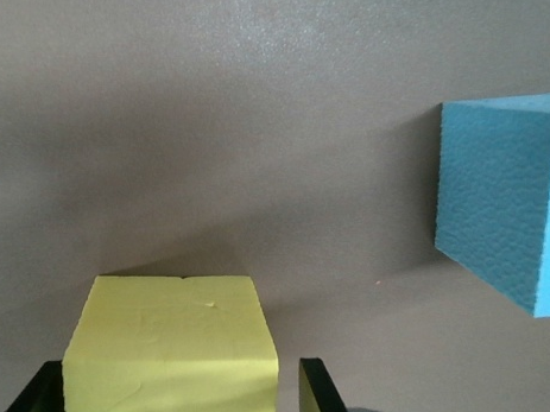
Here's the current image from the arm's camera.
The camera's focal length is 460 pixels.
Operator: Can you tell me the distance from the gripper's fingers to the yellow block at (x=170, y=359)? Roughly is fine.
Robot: 4 centimeters
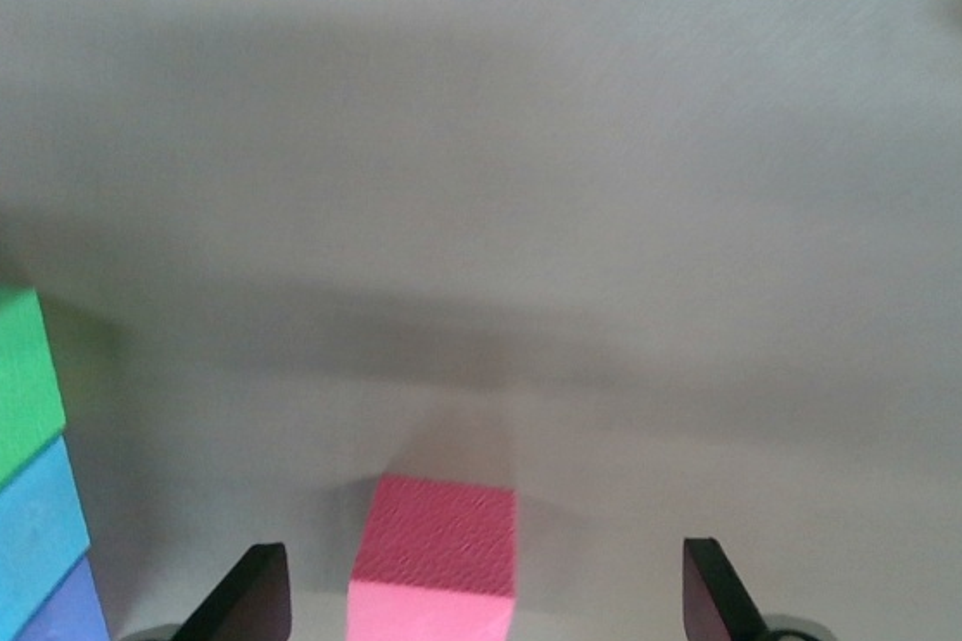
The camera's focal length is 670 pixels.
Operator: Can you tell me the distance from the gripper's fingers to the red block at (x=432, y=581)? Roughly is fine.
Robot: 8 centimeters
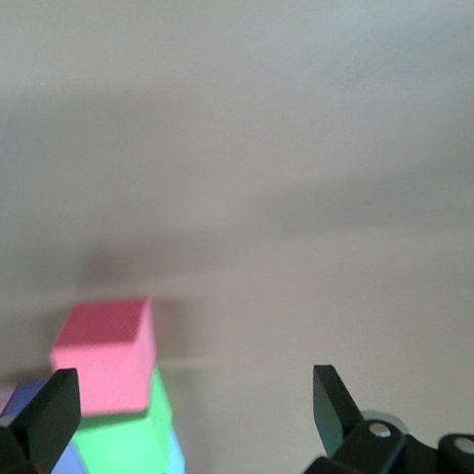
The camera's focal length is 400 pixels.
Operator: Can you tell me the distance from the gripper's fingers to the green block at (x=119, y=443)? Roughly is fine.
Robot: 18 centimeters
